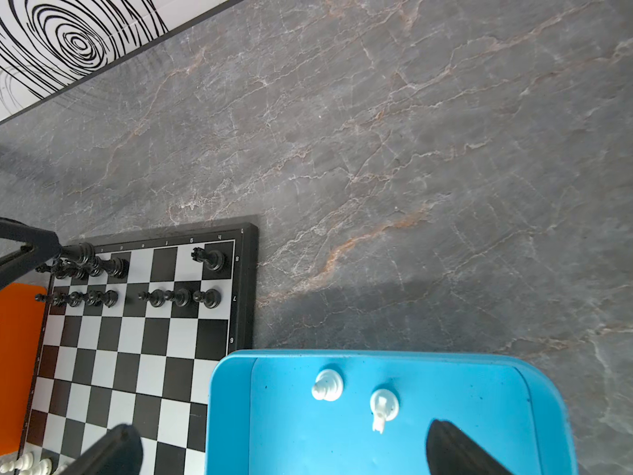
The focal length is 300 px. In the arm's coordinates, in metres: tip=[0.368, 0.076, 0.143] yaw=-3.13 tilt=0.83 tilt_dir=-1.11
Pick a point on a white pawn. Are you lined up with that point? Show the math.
White pawn: at (22, 464)
Going straight down, the gripper lands at: (360, 390)
Offset right in the image: about -0.345 m
Offset up in the image: about -0.078 m
Image right, in the arm's axes = (cos(yaw), sin(yaw)) = (cos(-3.13), sin(-3.13)) = (-1.000, -0.012)
Image up, in the arm's axes = (-sin(yaw), cos(yaw)) = (0.012, -1.000)
Move = offset right * image right + offset up * image up = -0.345 * (-1.000, -0.012) + (-0.078) * (0.012, -1.000) = (0.344, 0.082) m
Target = tip + move = (0.368, 0.076) + (0.344, 0.082) = (0.712, 0.158) m
Distance to move = sqrt(0.344^2 + 0.082^2) = 0.354 m
Lined up (within 0.02 m)? 0.354 >= 0.02, so no
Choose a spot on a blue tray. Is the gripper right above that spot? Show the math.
Blue tray: at (299, 456)
Going straight down, the gripper lands at: (360, 390)
Offset right in the image: about -0.047 m
Offset up in the image: about -0.043 m
Image right, in the arm's axes = (cos(yaw), sin(yaw)) = (cos(-3.13), sin(-3.13)) = (-1.000, -0.012)
Image up, in the arm's axes = (-sin(yaw), cos(yaw)) = (0.012, -1.000)
Move = offset right * image right + offset up * image up = -0.047 * (-1.000, -0.012) + (-0.043) * (0.012, -1.000) = (0.046, 0.044) m
Target = tip + move = (0.368, 0.076) + (0.046, 0.044) = (0.414, 0.120) m
Distance to move = sqrt(0.046^2 + 0.044^2) = 0.064 m
Lined up (within 0.02 m)? 0.064 >= 0.02, so no
